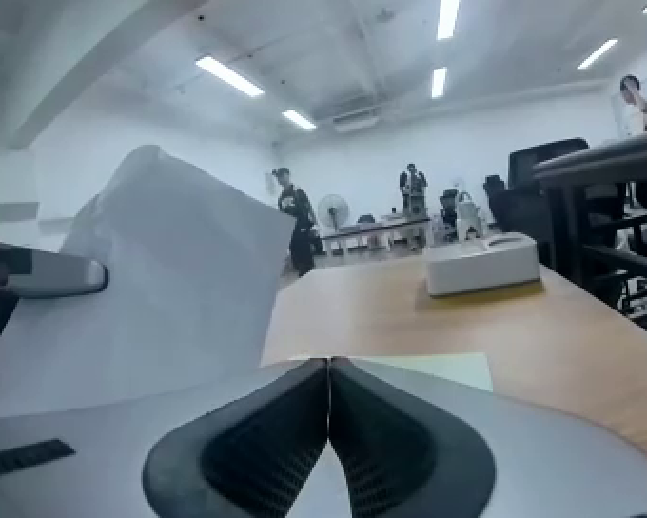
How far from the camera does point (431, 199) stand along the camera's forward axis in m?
5.024

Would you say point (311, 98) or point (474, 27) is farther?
point (311, 98)

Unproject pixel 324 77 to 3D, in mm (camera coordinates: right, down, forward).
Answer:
(-11, -2903, 4042)

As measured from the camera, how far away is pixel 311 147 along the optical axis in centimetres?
536.8

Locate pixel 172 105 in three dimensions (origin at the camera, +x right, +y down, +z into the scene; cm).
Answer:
(-208.6, -200.2, 330.8)

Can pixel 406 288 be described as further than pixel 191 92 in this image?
No

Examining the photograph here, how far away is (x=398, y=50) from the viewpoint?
3624 mm

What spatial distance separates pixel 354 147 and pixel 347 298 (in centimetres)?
497.9

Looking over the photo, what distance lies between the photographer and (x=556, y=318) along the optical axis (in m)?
0.375

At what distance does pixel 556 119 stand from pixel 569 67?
115.2 centimetres

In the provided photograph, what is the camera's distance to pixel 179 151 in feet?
11.495

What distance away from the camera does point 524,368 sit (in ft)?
1.001

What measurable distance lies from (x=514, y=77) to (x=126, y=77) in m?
6.405

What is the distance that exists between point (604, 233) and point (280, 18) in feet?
11.283

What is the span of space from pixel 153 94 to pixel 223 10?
147.7 cm

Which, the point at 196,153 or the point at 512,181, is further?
the point at 196,153

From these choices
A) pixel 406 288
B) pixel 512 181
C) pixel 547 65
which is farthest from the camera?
pixel 547 65

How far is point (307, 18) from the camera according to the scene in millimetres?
2568

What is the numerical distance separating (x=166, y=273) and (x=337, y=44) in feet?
13.758

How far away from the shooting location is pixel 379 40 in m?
3.347

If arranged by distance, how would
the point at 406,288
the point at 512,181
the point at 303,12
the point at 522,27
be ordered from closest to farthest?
the point at 406,288, the point at 512,181, the point at 303,12, the point at 522,27

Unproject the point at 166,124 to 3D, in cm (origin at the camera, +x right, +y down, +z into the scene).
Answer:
(-209.8, -170.0, 327.6)

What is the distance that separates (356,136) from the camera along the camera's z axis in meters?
5.125
